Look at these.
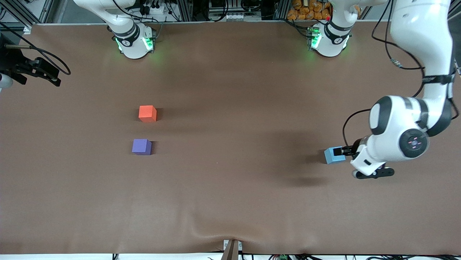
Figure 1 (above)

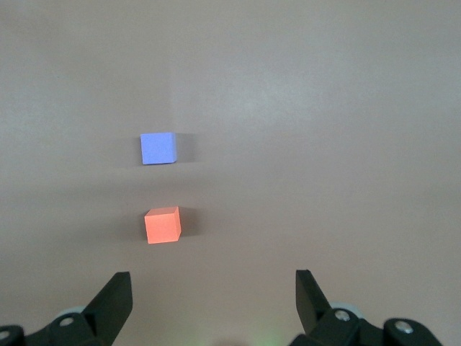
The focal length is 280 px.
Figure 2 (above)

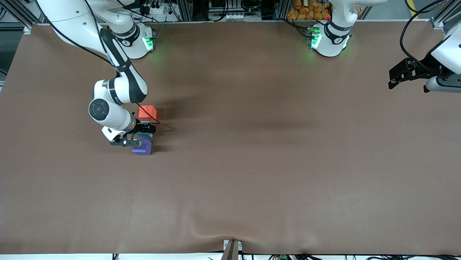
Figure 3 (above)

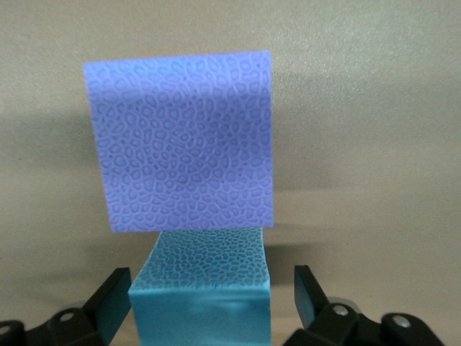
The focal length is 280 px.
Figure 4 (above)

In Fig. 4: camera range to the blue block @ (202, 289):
11.1 cm
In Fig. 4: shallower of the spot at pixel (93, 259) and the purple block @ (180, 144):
the purple block @ (180, 144)
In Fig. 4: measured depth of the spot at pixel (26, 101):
15.4 cm
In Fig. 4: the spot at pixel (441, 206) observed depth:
16.4 cm
